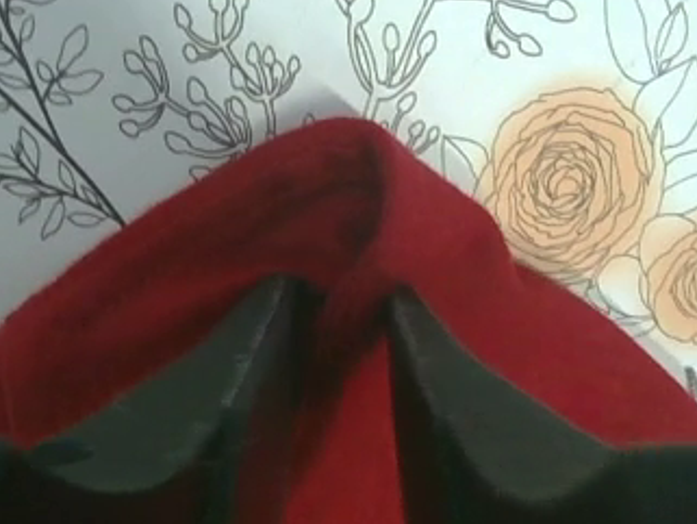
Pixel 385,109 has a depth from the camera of 148 mm.
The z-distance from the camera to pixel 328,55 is 142 mm.
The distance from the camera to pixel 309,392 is 156 mm.
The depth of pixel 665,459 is 34 mm.
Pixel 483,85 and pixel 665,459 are 124 mm apart.
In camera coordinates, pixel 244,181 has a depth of 141 mm.
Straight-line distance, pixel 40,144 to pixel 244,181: 33 mm.
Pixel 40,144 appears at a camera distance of 134 mm.
